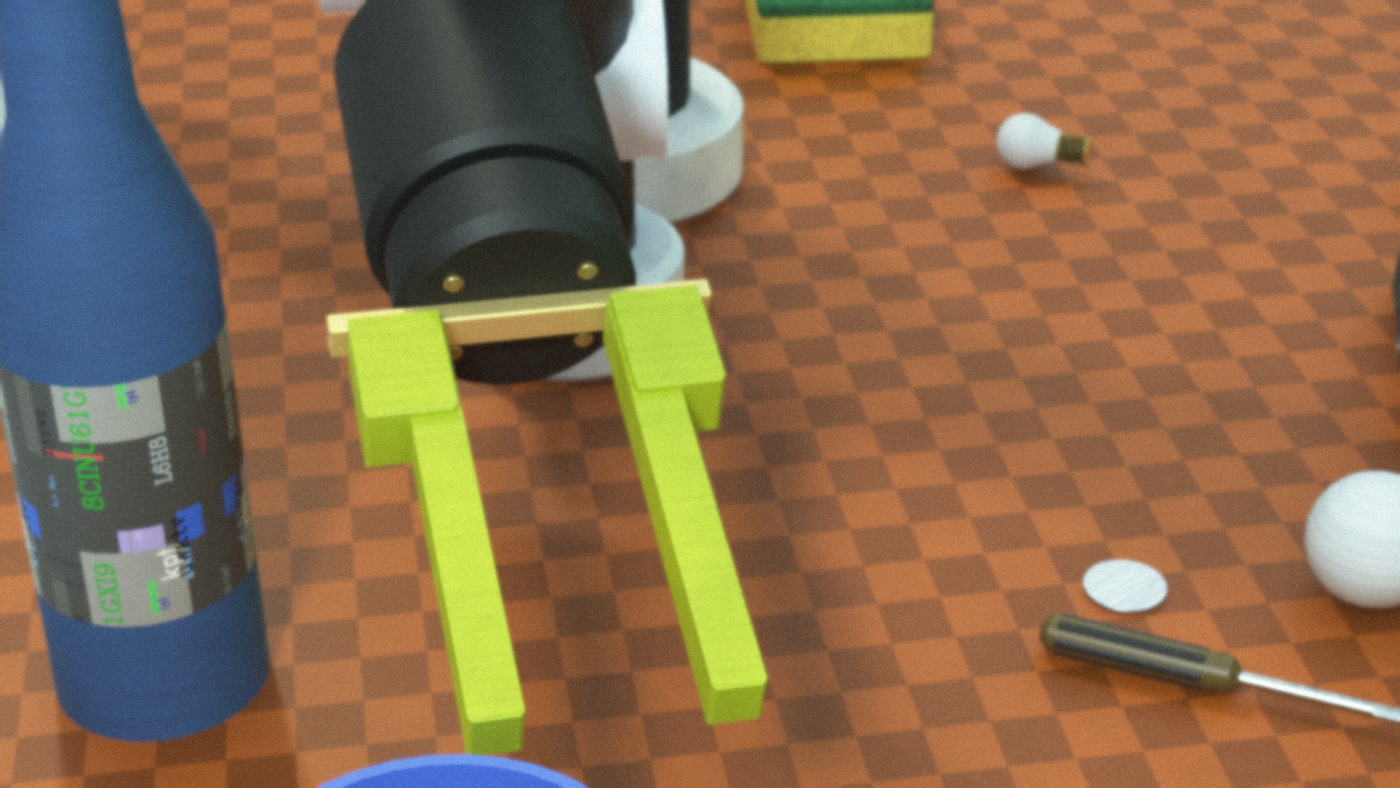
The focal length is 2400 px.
### Is it the case that the bulb at (1039, 144) lies farther from the camera than the coin at (1124, 587)? (Y/N)
Y

### How far apart are point (1033, 445) and the bulb at (1039, 144) in real space, point to point? (in meters) Digits only.
0.188

### So how far away from us is the ball at (1358, 539) in this picture? (in meters) Digits only.
0.683

### Camera-to-point (97, 277) range? (in meters) Digits only.
0.583

### Compare the screwdriver at (1180, 663) with point (771, 11): which one is closer to the camera?
screwdriver at (1180, 663)

### Distance of the coin at (1124, 587) relative to the ball at (1358, 539)? (in meters) Digits only.
0.069

